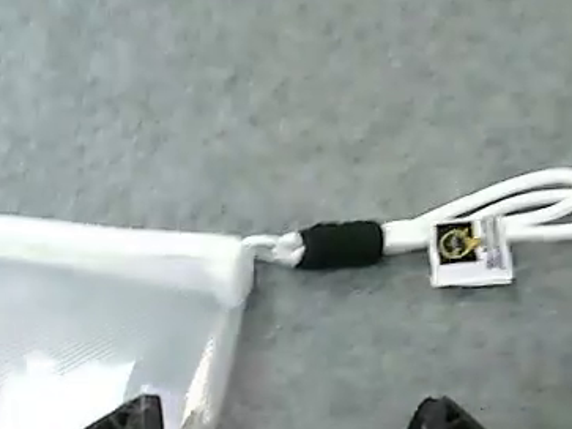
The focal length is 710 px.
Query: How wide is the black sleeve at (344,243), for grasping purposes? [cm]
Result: 1.7 cm
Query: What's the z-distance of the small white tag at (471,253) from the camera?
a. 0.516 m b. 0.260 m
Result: b
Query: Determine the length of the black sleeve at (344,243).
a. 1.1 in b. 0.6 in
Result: a
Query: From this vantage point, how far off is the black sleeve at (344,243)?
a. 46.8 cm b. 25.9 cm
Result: b
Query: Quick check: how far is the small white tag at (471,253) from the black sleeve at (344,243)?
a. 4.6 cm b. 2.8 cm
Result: a
